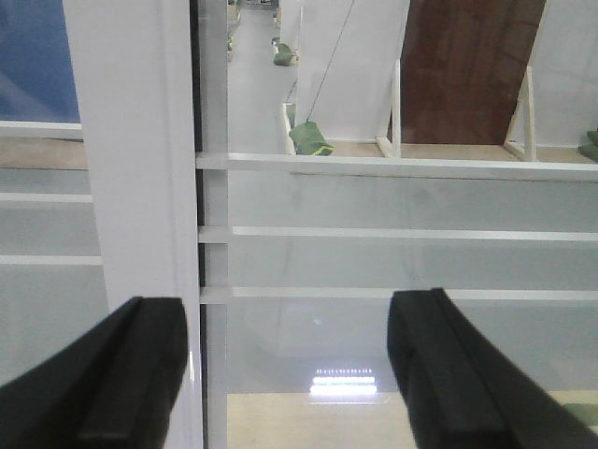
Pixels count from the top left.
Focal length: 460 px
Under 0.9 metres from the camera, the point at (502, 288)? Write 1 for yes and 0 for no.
1
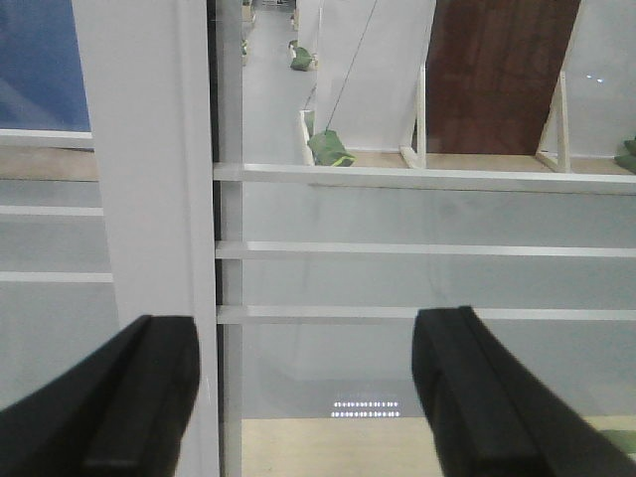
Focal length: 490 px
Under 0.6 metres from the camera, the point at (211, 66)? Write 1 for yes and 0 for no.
1
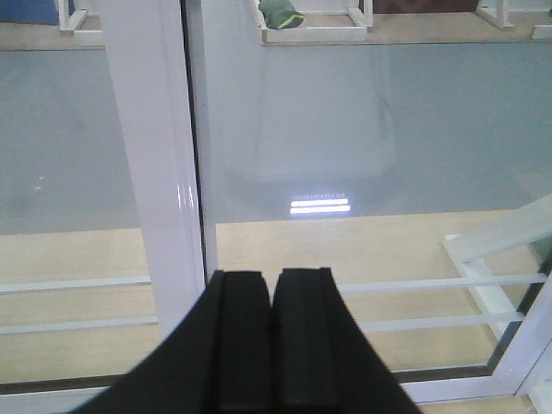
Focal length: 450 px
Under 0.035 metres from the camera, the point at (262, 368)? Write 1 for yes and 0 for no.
0
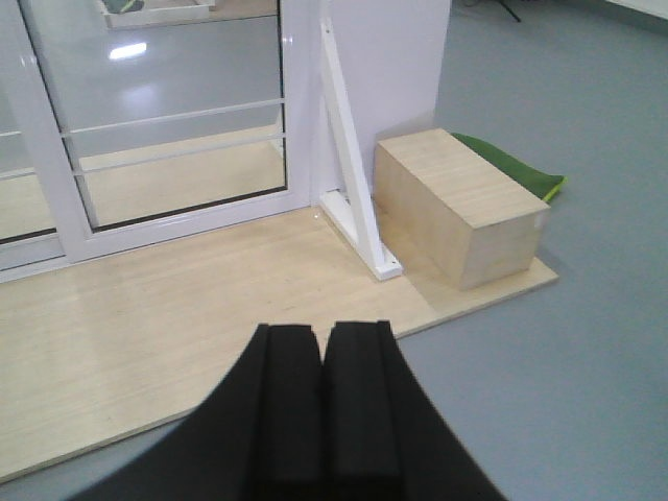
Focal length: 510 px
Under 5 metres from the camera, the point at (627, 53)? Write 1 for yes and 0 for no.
1
